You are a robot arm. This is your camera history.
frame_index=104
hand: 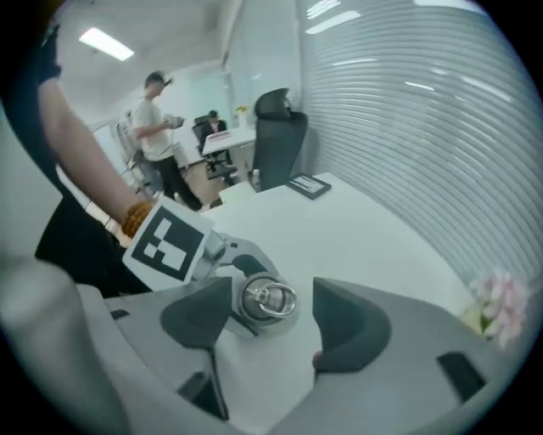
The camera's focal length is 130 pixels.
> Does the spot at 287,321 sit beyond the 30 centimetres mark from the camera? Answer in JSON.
{"estimate": false}
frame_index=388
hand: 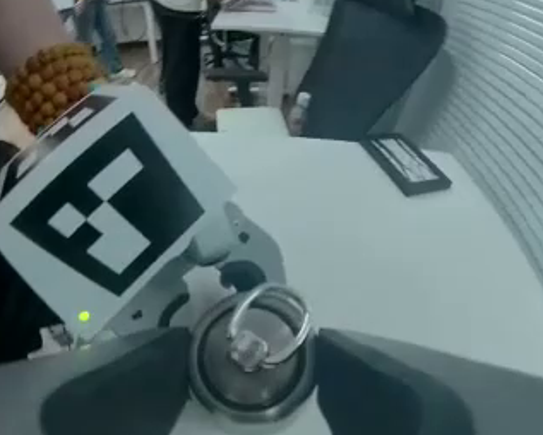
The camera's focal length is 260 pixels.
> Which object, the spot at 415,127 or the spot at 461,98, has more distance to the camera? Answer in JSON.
{"estimate": "spot at 415,127"}
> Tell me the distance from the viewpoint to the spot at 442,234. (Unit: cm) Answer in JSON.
{"estimate_cm": 33.3}
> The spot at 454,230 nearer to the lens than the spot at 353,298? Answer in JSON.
{"estimate": false}
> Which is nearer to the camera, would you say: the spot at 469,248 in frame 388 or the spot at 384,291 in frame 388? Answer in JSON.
{"estimate": "spot at 384,291 in frame 388"}
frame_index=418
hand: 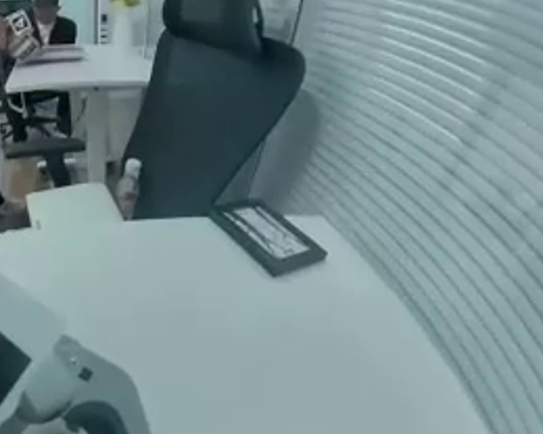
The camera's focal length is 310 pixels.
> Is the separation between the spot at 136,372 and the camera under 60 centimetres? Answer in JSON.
{"estimate": true}
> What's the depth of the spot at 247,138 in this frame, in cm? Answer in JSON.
{"estimate_cm": 64.4}
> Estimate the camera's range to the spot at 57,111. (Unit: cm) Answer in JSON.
{"estimate_cm": 220.5}
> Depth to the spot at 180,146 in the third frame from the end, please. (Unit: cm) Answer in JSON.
{"estimate_cm": 265.5}
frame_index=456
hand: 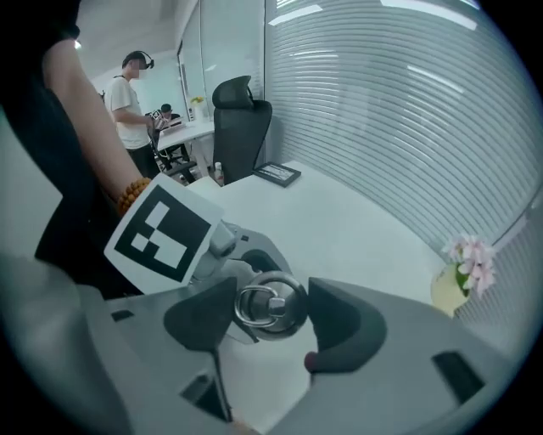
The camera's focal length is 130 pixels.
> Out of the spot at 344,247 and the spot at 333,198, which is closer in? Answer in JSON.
{"estimate": "spot at 344,247"}
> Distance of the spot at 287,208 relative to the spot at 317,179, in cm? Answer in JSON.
{"estimate_cm": 19.0}
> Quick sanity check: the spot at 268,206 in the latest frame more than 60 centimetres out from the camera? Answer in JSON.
{"estimate": false}
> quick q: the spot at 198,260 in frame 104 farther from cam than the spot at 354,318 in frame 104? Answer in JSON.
{"estimate": true}
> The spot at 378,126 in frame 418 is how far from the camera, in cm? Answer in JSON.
{"estimate_cm": 57.4}
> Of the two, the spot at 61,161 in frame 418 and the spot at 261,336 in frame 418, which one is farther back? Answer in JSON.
{"estimate": "spot at 61,161 in frame 418"}
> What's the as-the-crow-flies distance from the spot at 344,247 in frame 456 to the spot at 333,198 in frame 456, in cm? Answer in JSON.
{"estimate_cm": 17.0}
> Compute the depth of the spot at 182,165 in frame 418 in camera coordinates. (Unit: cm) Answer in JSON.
{"estimate_cm": 74.5}
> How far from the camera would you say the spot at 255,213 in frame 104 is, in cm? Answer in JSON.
{"estimate_cm": 39.0}
